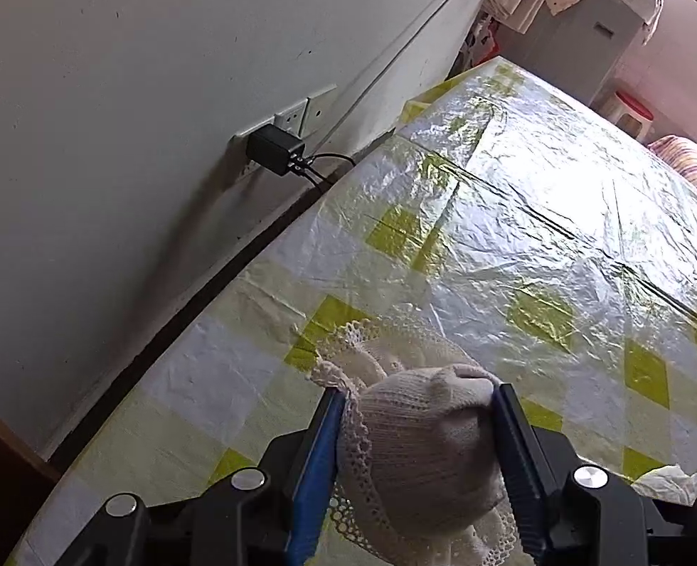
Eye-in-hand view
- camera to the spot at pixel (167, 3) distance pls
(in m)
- approximately 0.291 m
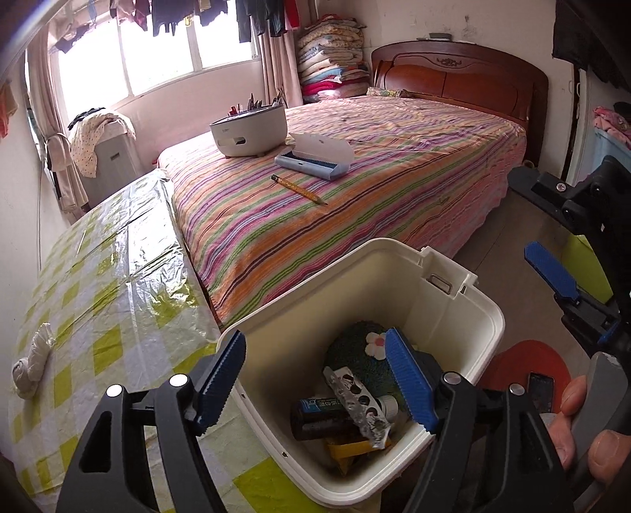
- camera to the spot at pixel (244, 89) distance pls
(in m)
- approximately 2.090 m
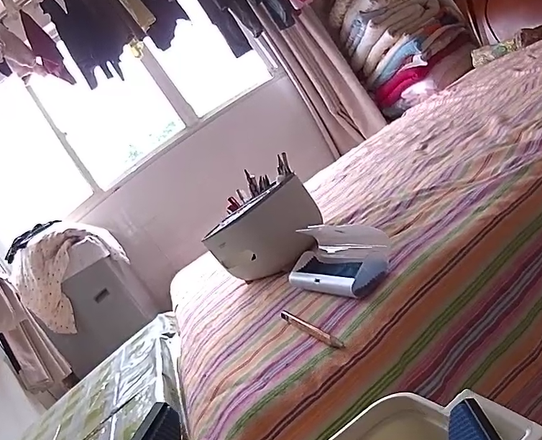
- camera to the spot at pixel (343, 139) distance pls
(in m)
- approximately 2.890 m
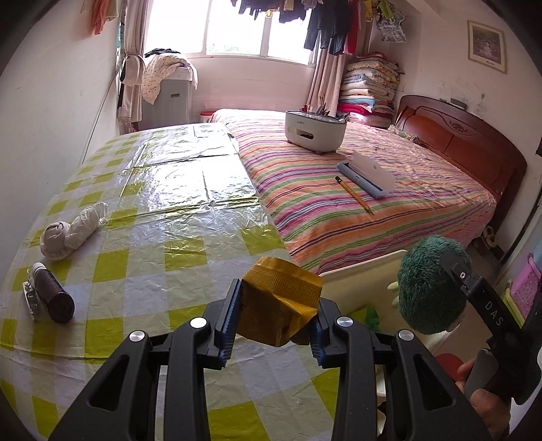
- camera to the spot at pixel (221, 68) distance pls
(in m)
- approximately 1.906 m
